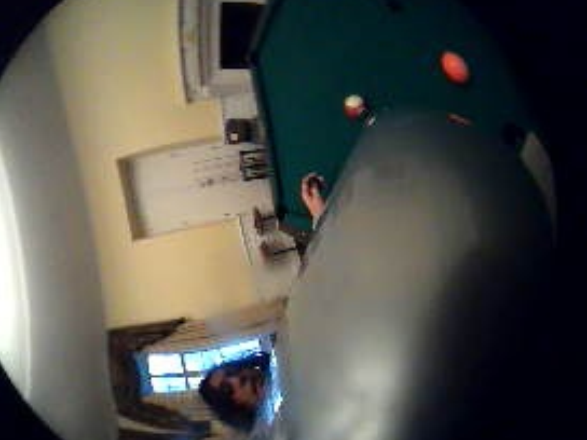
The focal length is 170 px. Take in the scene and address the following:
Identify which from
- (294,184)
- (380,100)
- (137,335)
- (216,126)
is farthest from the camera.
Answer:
(216,126)

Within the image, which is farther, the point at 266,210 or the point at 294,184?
the point at 266,210

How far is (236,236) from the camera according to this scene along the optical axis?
9.122 ft

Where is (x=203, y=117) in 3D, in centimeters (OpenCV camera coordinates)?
(-145.6, -175.6, 227.5)

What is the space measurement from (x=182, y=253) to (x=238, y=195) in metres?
1.461

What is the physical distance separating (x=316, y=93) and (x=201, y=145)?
9.822 feet

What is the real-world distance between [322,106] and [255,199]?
2748mm

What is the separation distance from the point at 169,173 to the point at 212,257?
1.768m

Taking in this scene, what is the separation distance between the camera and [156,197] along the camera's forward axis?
2402 mm

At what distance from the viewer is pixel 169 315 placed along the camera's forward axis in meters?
1.964

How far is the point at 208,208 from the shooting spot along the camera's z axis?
2797 mm

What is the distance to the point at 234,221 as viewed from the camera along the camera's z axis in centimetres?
282.9

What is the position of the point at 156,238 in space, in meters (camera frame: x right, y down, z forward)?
(-2.265, 0.316, 2.212)

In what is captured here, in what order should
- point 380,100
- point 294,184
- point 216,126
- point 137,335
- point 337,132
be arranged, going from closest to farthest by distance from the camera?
point 380,100 < point 337,132 < point 294,184 < point 137,335 < point 216,126

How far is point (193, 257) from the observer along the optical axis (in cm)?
239.0

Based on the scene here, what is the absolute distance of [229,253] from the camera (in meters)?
2.653

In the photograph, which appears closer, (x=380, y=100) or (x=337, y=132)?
(x=380, y=100)

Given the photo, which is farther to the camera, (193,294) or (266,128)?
(193,294)

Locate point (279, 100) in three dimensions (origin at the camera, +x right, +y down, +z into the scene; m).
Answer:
(-0.057, -0.646, 0.776)

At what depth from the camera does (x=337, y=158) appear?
531mm

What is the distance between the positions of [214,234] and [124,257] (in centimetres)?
170.5

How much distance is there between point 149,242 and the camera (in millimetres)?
2146

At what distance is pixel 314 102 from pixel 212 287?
2.767 metres
